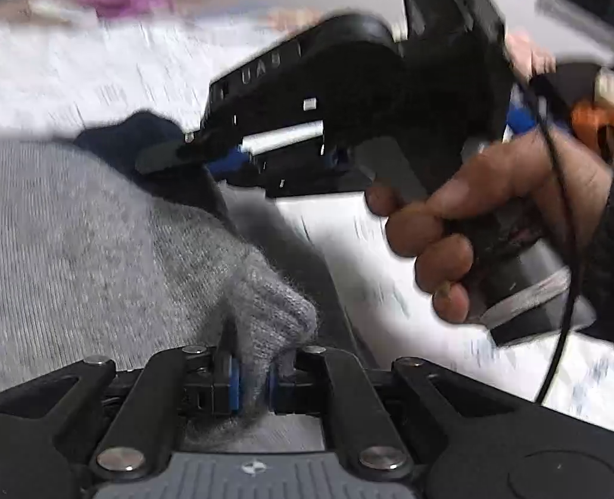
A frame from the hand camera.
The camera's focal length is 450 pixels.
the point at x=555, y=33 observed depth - 65 in.
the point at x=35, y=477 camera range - 2 in.
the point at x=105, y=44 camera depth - 20 in.
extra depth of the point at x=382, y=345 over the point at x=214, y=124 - 3 in.
